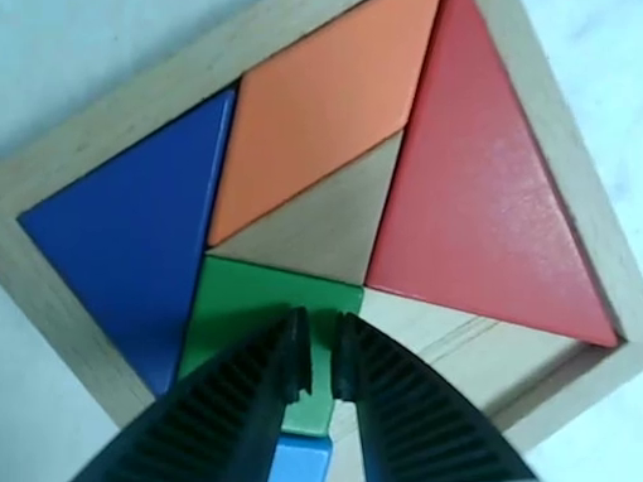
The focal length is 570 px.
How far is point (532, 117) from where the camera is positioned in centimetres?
12.7

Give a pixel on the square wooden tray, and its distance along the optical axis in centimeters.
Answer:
(75,146), 11.1 centimeters

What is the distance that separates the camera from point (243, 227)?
118 millimetres

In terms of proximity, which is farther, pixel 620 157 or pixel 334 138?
pixel 620 157

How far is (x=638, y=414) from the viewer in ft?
0.51

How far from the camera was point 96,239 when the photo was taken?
11.4 centimetres

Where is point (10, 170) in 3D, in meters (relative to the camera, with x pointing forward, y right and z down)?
(0.110, -0.058, -0.013)

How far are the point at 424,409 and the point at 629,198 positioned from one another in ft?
0.29

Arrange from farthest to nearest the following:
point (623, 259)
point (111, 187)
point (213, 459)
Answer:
point (623, 259) → point (111, 187) → point (213, 459)

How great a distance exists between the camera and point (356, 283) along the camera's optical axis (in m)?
0.12

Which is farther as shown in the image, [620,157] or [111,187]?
[620,157]

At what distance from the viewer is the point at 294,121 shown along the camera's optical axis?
0.12 m

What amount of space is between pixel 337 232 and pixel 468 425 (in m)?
0.05

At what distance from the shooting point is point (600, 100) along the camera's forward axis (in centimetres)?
14.1

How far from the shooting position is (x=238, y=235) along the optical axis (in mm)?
118

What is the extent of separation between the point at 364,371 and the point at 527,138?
0.07 meters

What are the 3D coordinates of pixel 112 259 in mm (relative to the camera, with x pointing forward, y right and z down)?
(115, -42, 4)
